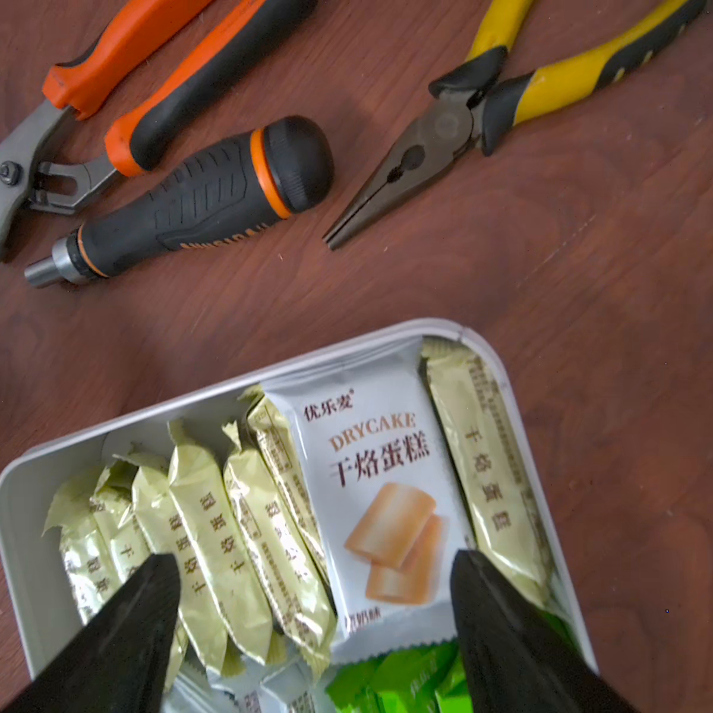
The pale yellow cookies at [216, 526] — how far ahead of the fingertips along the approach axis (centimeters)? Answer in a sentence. The remaining forward travel before the fingers are even with the pale yellow cookies at [216, 526] is 4.1 centimeters.
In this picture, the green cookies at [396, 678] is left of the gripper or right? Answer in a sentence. To bring the tool in line with the green cookies at [396, 678], nudge it right.
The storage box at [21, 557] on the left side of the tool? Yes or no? yes
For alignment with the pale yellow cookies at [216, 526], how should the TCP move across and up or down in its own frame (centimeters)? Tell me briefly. Go 3.9 centimeters left and 2.9 centimeters down.
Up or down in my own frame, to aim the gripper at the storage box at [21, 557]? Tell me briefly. The gripper should go down.
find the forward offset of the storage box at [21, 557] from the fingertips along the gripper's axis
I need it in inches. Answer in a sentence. In the pointing direction, the distance still to close between the jaws and the storage box at [21, 557] is 1.9 inches.
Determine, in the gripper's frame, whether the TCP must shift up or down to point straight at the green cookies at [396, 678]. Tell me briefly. It's down.
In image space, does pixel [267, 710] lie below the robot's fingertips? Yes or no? Yes.
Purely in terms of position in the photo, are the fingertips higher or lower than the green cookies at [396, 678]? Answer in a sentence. In the photo, the fingertips appear higher than the green cookies at [396, 678].
